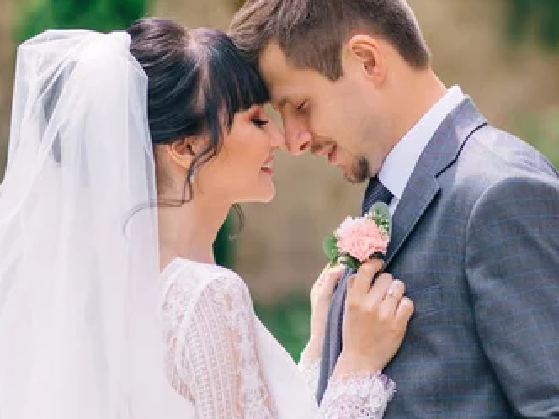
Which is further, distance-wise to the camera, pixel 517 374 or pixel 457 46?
pixel 457 46

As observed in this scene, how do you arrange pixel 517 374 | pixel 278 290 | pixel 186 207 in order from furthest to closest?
pixel 278 290
pixel 186 207
pixel 517 374

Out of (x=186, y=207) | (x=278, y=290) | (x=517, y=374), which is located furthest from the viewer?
(x=278, y=290)

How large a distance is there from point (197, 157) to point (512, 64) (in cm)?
1067

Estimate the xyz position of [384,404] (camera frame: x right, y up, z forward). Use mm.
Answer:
(178, -331, 2371)

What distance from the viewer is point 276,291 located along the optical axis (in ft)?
35.8

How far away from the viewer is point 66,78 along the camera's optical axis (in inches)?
102

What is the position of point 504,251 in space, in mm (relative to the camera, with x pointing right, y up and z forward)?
(356, -66, 2215)

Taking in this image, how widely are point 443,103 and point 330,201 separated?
8.75 meters

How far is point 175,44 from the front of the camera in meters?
2.60

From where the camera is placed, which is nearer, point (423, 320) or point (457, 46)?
point (423, 320)

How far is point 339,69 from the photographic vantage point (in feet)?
8.14

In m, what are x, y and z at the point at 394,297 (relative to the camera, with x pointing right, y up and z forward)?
(0.19, -0.15, 2.35)

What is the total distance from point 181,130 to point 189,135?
0.07 feet

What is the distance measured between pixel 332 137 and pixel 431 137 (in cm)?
19

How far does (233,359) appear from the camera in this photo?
2.41 meters

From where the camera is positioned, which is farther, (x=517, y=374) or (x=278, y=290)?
(x=278, y=290)

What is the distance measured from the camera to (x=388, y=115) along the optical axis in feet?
8.21

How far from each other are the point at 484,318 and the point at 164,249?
0.67 m

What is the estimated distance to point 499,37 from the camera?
1274 centimetres

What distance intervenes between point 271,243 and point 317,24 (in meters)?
8.51

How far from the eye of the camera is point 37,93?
2.60m

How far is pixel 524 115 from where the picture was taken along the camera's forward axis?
12570 mm
